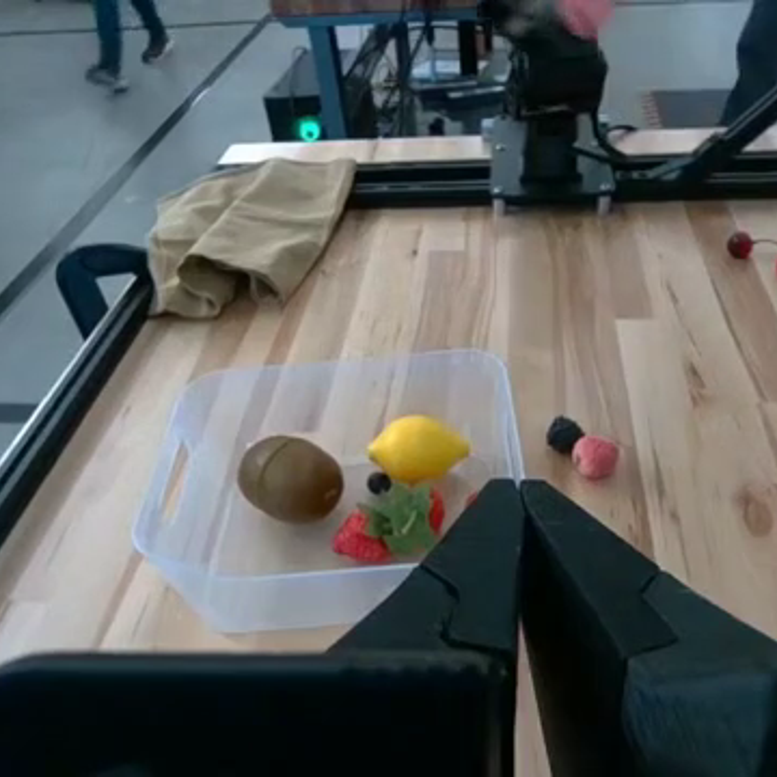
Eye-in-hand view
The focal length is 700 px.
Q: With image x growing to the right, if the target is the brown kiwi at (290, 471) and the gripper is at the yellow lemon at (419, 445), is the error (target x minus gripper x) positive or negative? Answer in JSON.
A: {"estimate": "negative"}
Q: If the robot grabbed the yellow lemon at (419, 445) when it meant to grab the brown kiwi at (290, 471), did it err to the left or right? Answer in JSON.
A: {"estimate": "right"}
